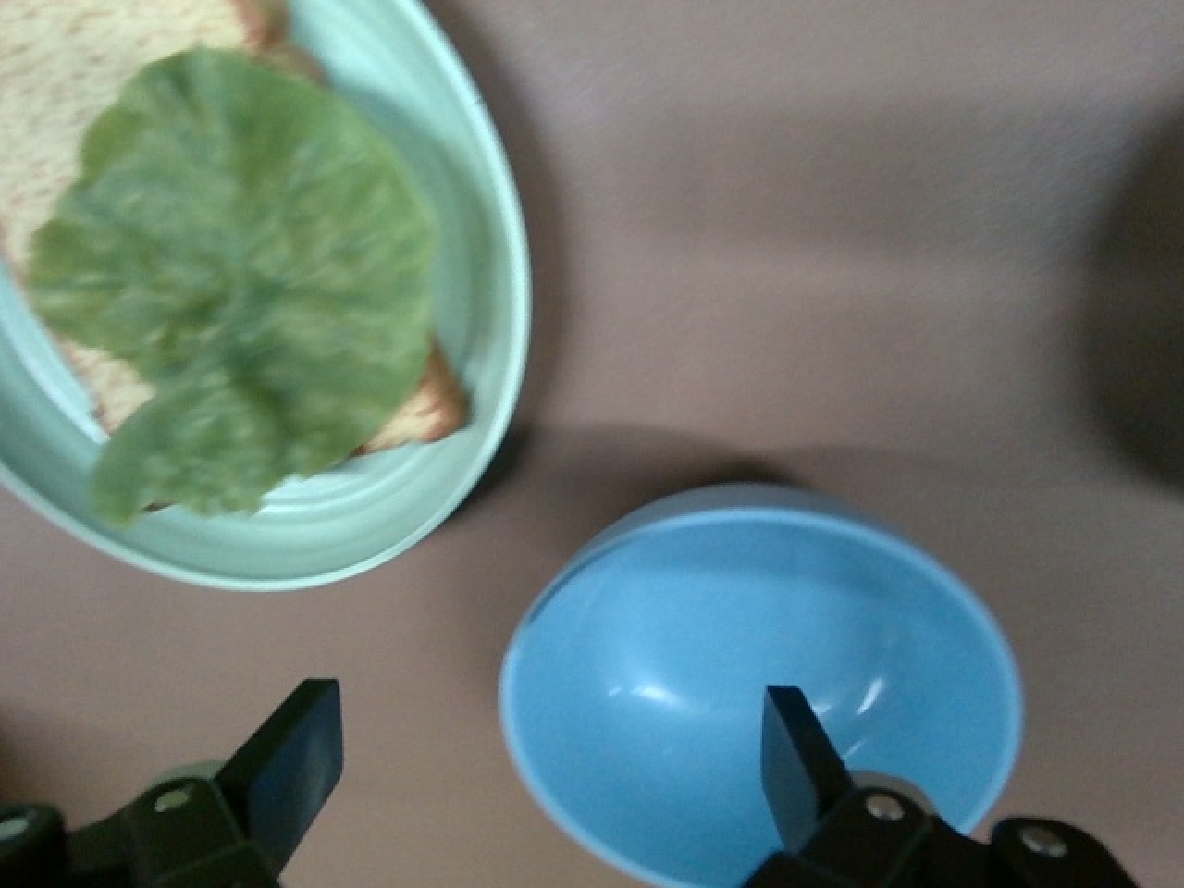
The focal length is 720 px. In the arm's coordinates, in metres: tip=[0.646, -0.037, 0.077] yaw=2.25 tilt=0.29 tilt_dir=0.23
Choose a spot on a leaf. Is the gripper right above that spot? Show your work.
Leaf: at (232, 296)
Spot straight below the gripper: (584, 603)
Offset right in the image: about -0.094 m
Offset up in the image: about 0.090 m
Image right, in the arm's axes = (cos(yaw), sin(yaw)) = (cos(2.25), sin(2.25)) = (-0.628, 0.778)
Image up, in the arm's axes = (-sin(yaw), cos(yaw)) = (-0.778, -0.628)
Move = offset right * image right + offset up * image up = -0.094 * (-0.628, 0.778) + 0.090 * (-0.778, -0.628) = (-0.011, -0.130) m
Goal = tip + move = (0.646, -0.037) + (-0.011, -0.130) = (0.635, -0.167) m
Length of the move = sqrt((-0.011)^2 + (-0.130)^2) = 0.130 m
Lined up (within 0.02 m)? 0.130 >= 0.02, so no
